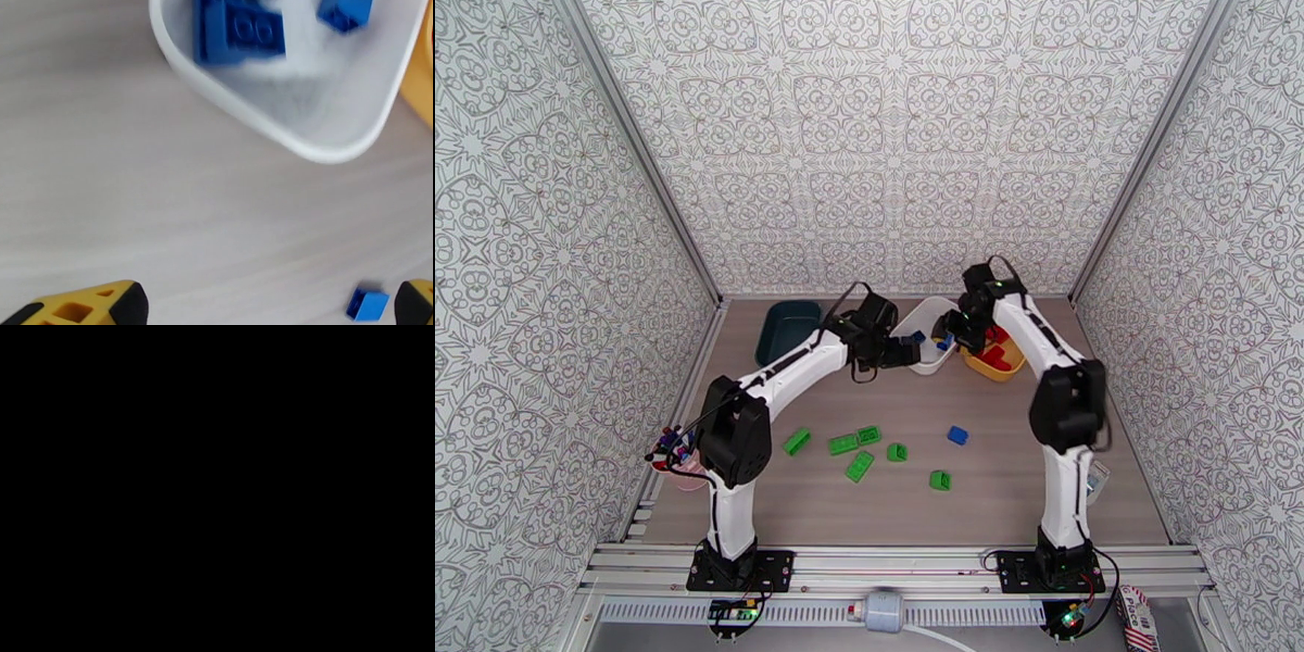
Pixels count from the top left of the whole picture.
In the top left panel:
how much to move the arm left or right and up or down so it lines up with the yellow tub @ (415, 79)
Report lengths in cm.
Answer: right: 13.0 and up: 3.3
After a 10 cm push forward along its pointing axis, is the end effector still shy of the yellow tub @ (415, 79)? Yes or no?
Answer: Yes.
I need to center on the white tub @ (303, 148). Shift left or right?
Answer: right
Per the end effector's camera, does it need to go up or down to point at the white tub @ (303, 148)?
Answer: up
